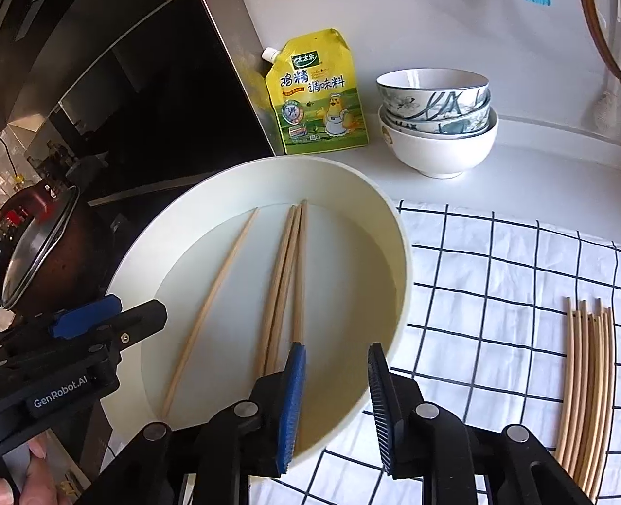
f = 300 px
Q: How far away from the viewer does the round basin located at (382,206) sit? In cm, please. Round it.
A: approx. 21 centimetres
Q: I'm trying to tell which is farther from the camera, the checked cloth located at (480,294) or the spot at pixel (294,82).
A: the spot at pixel (294,82)
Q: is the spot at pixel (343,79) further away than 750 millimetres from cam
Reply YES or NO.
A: NO
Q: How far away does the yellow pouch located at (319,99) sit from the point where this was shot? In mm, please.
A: approx. 372 millimetres
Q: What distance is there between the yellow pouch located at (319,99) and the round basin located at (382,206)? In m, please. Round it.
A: approx. 0.24 metres
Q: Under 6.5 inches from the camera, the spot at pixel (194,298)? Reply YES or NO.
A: NO
